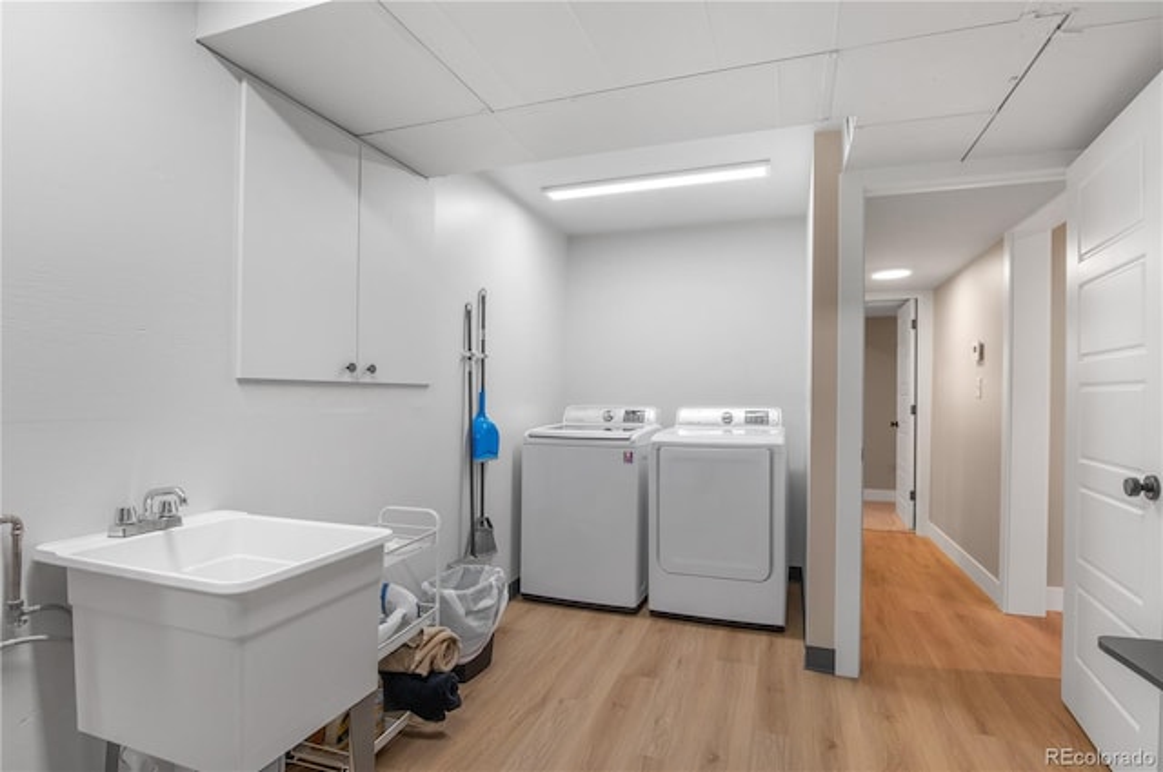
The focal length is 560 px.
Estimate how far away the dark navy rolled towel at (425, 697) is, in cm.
188.6
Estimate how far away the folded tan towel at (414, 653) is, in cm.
193.8
